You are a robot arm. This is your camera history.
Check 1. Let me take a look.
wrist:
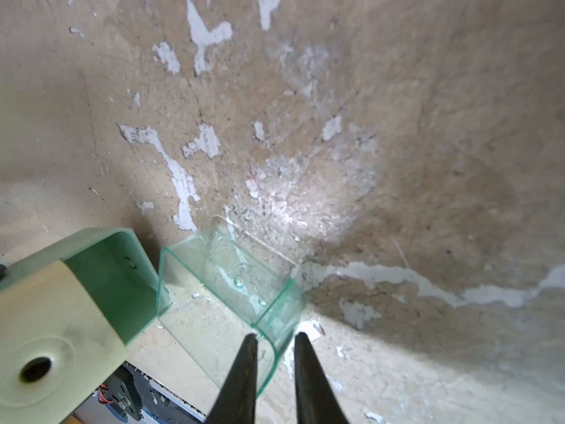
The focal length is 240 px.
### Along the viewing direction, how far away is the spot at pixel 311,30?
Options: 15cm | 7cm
7cm

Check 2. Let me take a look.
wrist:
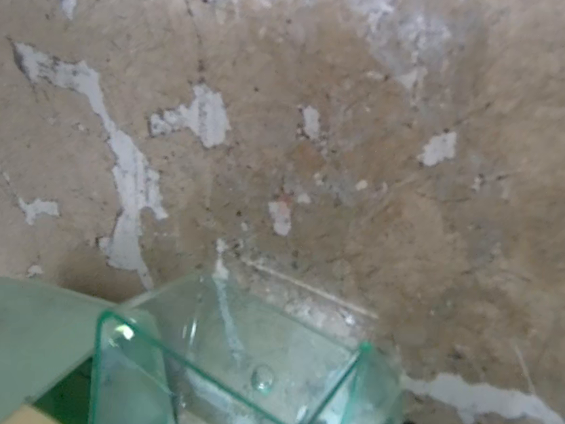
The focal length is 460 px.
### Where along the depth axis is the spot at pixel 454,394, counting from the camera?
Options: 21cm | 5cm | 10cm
10cm

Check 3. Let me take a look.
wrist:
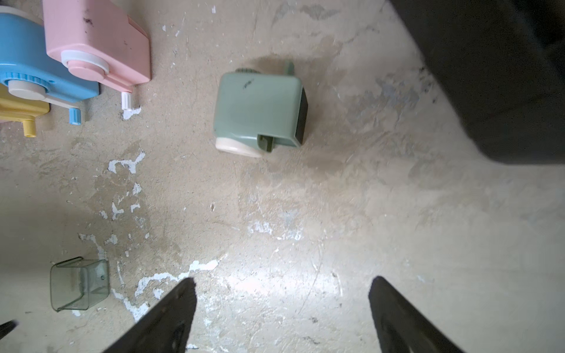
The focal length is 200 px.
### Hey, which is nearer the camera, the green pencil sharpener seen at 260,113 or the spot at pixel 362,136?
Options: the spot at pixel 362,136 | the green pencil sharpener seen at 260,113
the green pencil sharpener seen at 260,113

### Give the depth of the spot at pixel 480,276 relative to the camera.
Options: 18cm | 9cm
18cm

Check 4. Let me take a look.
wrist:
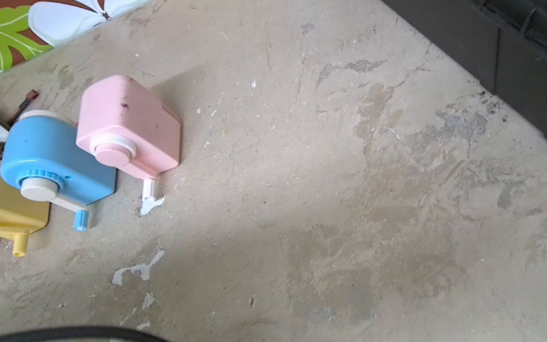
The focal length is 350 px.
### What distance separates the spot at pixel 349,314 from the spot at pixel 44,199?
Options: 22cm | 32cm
32cm

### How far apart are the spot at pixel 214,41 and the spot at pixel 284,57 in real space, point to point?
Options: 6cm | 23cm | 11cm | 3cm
11cm

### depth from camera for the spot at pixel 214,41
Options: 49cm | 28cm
49cm

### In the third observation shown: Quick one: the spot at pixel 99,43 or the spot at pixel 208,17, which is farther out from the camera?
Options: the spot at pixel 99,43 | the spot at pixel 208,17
the spot at pixel 208,17

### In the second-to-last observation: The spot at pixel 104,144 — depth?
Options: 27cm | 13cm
27cm

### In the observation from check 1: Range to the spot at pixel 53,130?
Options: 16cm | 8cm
16cm

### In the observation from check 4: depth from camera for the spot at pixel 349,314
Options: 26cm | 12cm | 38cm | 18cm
26cm

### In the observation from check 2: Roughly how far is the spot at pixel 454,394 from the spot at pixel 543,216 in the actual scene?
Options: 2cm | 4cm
4cm

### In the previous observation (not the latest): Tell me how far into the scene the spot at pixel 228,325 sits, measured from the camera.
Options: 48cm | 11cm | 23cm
23cm

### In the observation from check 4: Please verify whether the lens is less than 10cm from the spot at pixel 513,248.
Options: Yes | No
No

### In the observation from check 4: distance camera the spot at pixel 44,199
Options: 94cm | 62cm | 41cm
41cm

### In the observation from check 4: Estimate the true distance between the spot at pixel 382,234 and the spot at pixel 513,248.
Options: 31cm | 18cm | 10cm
10cm

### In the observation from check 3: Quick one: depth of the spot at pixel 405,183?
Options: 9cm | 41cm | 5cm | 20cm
20cm

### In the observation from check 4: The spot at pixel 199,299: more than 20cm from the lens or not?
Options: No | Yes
Yes

